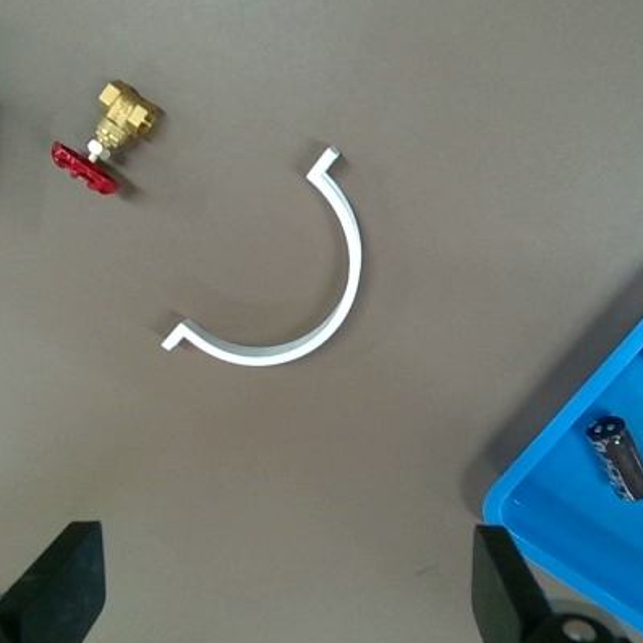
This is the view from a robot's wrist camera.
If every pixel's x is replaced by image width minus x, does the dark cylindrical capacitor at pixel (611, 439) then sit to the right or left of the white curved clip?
left

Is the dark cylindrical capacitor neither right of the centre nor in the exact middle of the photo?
no

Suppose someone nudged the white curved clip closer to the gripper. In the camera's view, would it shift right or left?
right

